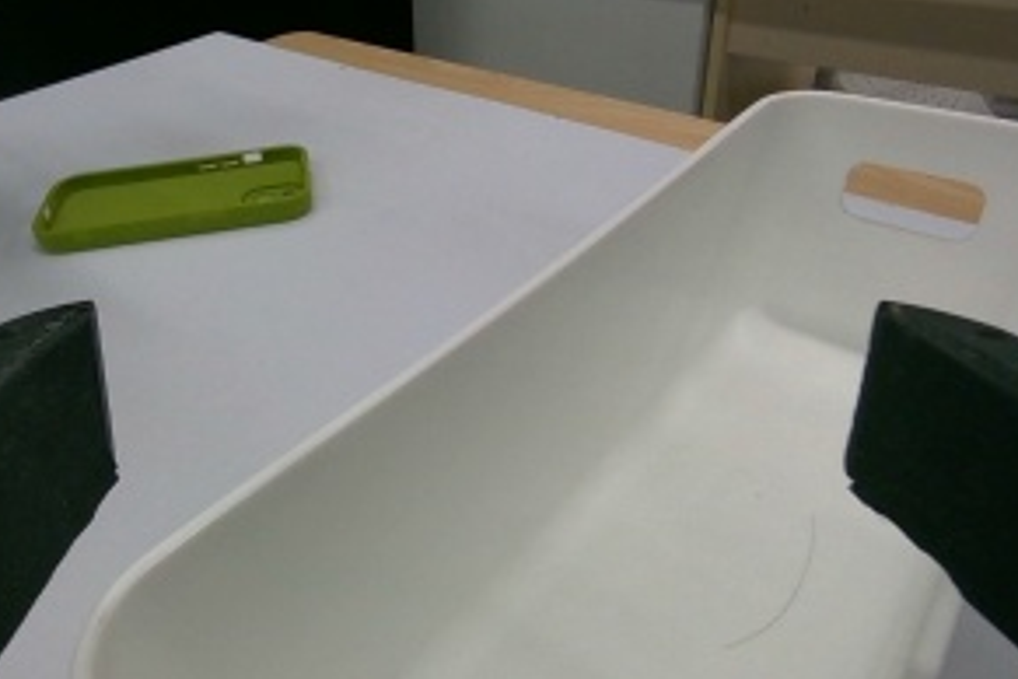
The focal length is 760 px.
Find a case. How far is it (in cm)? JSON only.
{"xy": [176, 194], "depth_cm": 44.5}
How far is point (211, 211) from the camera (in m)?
0.404
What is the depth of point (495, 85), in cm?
61.9
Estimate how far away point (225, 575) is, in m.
0.134
